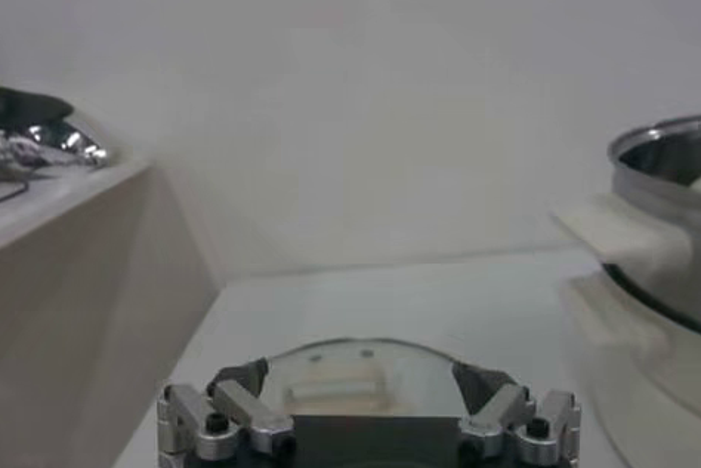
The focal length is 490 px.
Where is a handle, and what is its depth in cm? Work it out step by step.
Location: (630, 240)
Edge pixels: (569, 208), (684, 266)
Span in the image = √((684 − 569)² + (266 − 208)²) = 129 px
Real span ≈ 7.4 cm
Depth = focal length × real span ÷ span in the image = 490 × 7.4 ÷ 129 = 28.1 cm
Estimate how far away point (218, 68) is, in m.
0.637
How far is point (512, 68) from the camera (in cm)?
60.8
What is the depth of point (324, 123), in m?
0.652
